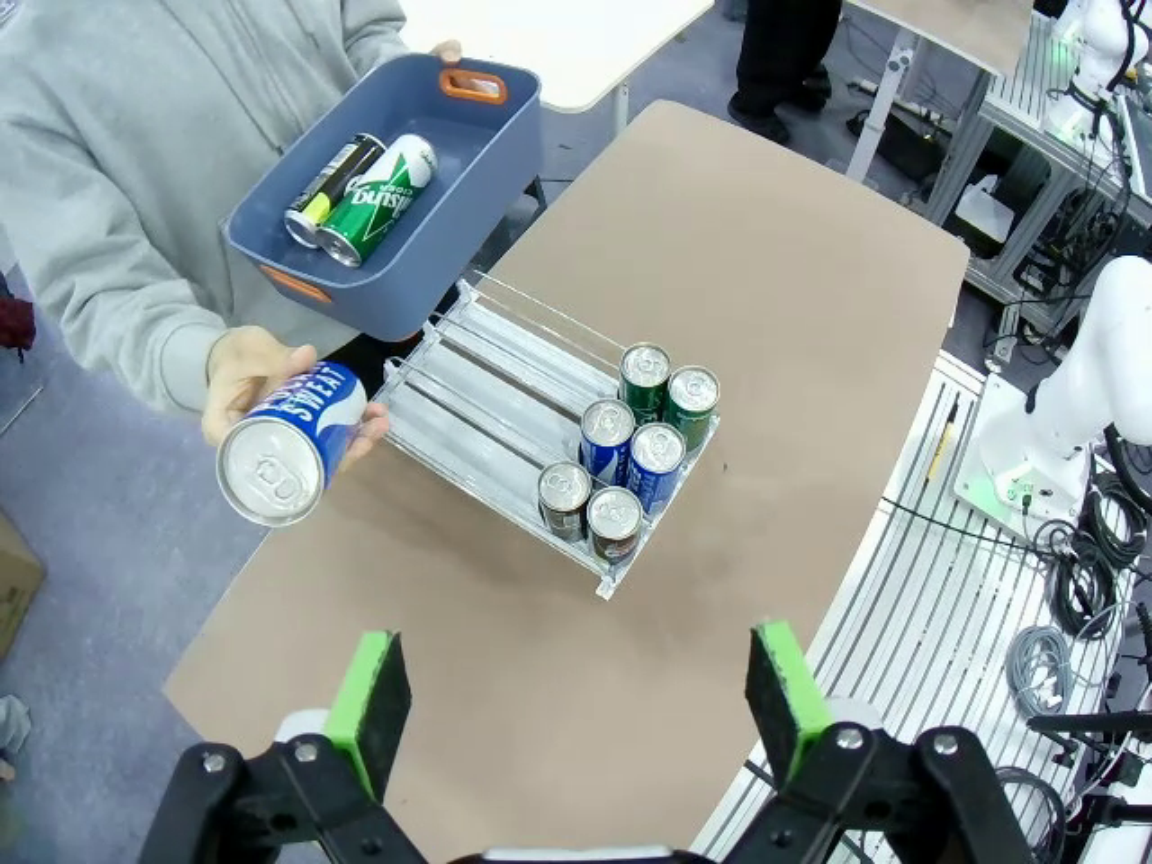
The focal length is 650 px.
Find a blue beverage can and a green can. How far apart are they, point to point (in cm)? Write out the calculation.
Blue beverage can: at (605, 423), depth ~ 61.5 cm
Green can: at (693, 387), depth ~ 62.8 cm
Gap in the image plane ~ 9.4 cm
Depth gap = 62.8 - 61.5 = 1.3 cm
Straight-line distance = sqrt(gap in the image plane**2 + depth gap**2) = sqrt(9.4**2 + 1.3**2) = 9.5 cm
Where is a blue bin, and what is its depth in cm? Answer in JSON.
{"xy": [477, 198], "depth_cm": 53.3}
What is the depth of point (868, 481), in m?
0.74
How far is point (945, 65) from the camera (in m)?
2.61
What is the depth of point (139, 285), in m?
0.49
